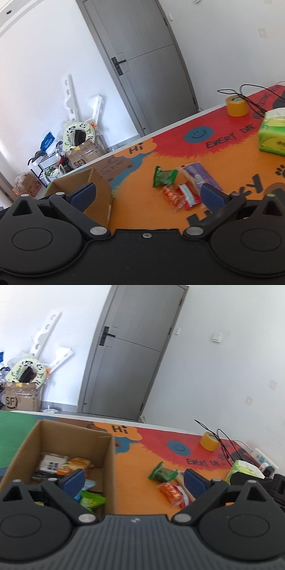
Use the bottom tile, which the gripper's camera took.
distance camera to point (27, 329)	1.19 meters
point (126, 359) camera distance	1.81 meters
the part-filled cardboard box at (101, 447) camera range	0.32 meters
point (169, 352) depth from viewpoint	1.78 meters
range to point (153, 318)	1.61 meters
